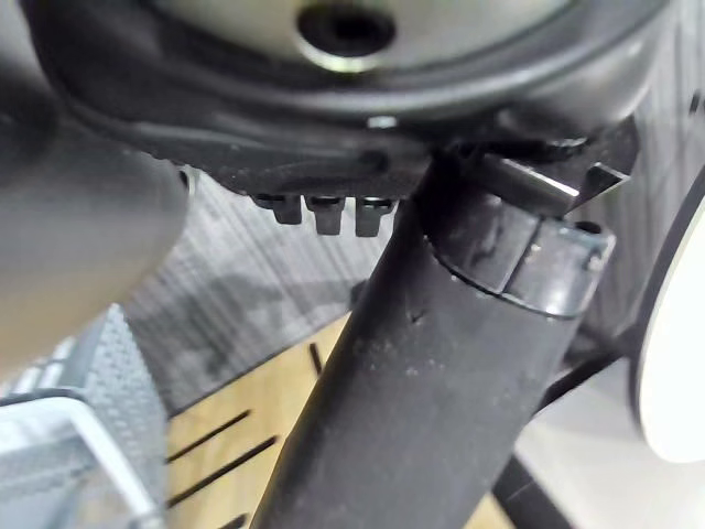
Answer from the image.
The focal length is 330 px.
Straight-line distance, pixel (531, 51) to pixel (258, 158)? In meters, please.
0.041 metres.
Need depth of pixel (531, 51) from the camera. In meters, please.
0.037 metres.
Judging by depth only, is pixel (258, 158) nearer to the viewer than pixel (262, 265)?
Yes.
What's the camera depth reading for pixel (581, 261)? In meters, please.
0.050 metres.
Pixel (67, 151) or pixel (293, 304): which one is farther away from the camera?
Pixel (293, 304).
